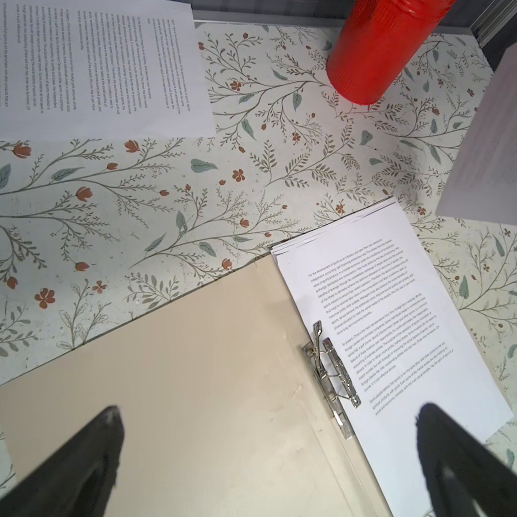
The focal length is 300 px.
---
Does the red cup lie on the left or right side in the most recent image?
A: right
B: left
A
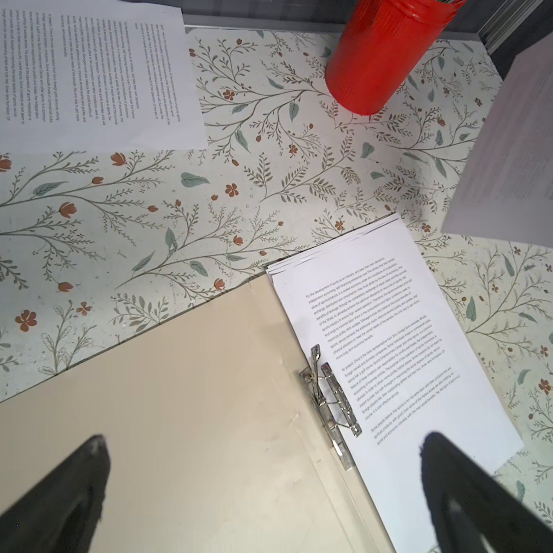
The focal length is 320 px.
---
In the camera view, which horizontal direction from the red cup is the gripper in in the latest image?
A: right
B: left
B
